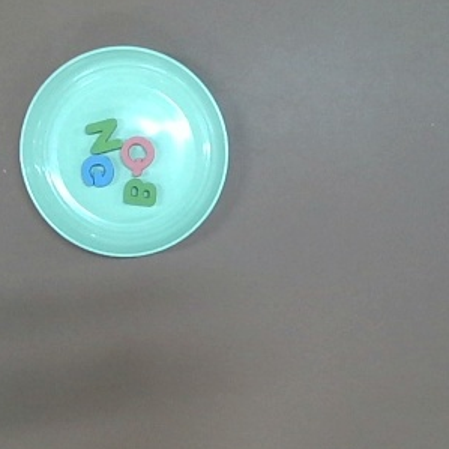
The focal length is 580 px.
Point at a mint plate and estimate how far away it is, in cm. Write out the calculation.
Position in the image: (63, 207)
Edges: (124, 45), (124, 257)
Size in pixels = 257 - 45 = 212 px
Real size ≈ 20.2 cm
Depth = focal length × real size / size in pixels = 580 × 20.2 / 212 = 55.3 cm
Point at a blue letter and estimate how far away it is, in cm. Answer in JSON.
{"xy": [96, 171], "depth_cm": 57.4}
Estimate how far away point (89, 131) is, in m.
0.570
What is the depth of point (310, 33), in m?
0.562
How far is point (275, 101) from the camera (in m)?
0.571
